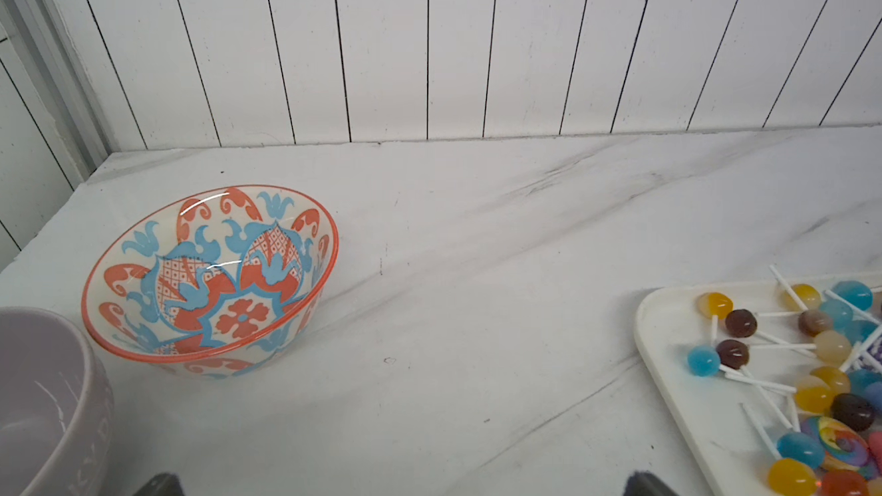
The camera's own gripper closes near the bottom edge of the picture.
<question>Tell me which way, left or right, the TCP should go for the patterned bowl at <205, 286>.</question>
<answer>left</answer>
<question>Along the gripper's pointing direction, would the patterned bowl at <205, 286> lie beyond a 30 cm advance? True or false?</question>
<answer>false</answer>
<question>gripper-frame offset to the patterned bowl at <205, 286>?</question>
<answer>10.8 cm to the left / 5.0 cm down / 15.6 cm forward</answer>
